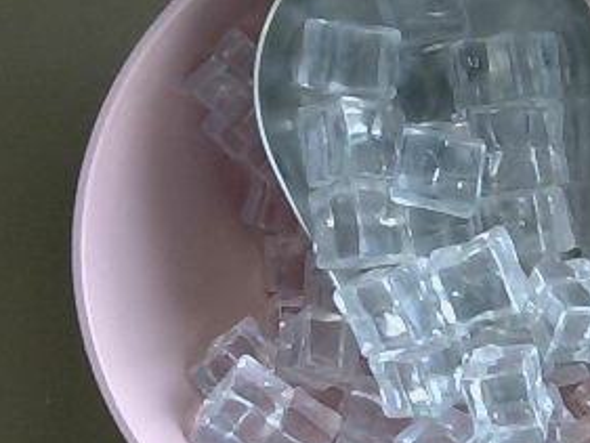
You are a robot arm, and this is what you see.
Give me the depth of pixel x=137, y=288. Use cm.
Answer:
Roughly 29.9 centimeters from the viewpoint.
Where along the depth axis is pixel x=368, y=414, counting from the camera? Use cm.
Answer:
30.3 centimeters or so.
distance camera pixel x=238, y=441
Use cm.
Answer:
Pixel x=238, y=441 sits about 29.8 centimeters away.
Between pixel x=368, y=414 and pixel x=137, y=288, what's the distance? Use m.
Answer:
It's about 0.080 meters.
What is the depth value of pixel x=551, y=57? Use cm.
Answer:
I'd say 26.6 centimeters.
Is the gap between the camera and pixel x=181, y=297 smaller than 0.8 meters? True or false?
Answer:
True
